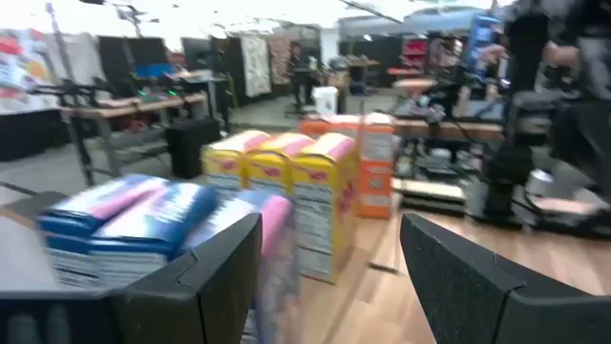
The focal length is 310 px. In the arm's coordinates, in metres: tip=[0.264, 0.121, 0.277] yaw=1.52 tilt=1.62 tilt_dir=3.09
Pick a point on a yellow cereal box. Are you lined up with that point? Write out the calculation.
Yellow cereal box: pixel (223, 157)
Where the gripper would land, going straight down: (338, 294)
Gap right in the image ≈ -0.090 m
Gap up in the image ≈ 0.184 m
Image right, in the arm's axes = (cos(yaw), sin(yaw)) = (cos(1.52), sin(1.52)) = (0.051, 0.999)
Image up, in the arm's axes = (-sin(yaw), cos(yaw)) = (-0.999, 0.051)
Move = gap right × image right + gap up × image up = -0.090 × (0.051, 0.999) + 0.184 × (-0.999, 0.051) = (-0.188, -0.081) m
Target = tip + move = (0.264, 0.121) + (-0.188, -0.081) = (0.076, 0.040) m
Length of the move = √((-0.188)² + (-0.081)²) = 0.205 m
Lined up (within 0.02 m)? 0.205 ≥ 0.02, so no
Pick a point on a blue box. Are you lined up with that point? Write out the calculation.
Blue box: pixel (135, 245)
Where the gripper would land, going straight down: (338, 294)
Gap right in the image ≈ -0.096 m
Gap up in the image ≈ 0.034 m
Image right, in the arm's axes = (cos(yaw), sin(yaw)) = (cos(1.52), sin(1.52)) = (0.051, 0.999)
Image up, in the arm's axes = (-sin(yaw), cos(yaw)) = (-0.999, 0.051)
Move = gap right × image right + gap up × image up = -0.096 × (0.051, 0.999) + 0.034 × (-0.999, 0.051) = (-0.039, -0.094) m
Target = tip + move = (0.264, 0.121) + (-0.039, -0.094) = (0.225, 0.027) m
Length of the move = √((-0.039)² + (-0.094)²) = 0.102 m
Lined up (within 0.02 m)? 0.102 ≥ 0.02, so no
